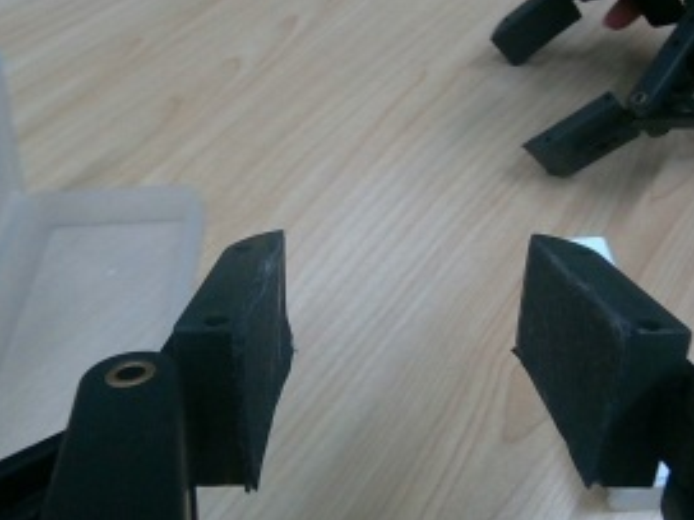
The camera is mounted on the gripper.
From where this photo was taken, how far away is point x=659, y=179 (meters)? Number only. 0.238
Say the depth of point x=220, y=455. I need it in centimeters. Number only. 7.9
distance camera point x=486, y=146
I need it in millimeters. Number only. 256
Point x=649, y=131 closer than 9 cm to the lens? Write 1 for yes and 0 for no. 0
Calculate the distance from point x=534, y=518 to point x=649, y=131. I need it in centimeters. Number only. 14.7
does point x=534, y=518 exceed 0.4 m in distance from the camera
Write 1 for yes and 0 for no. 0
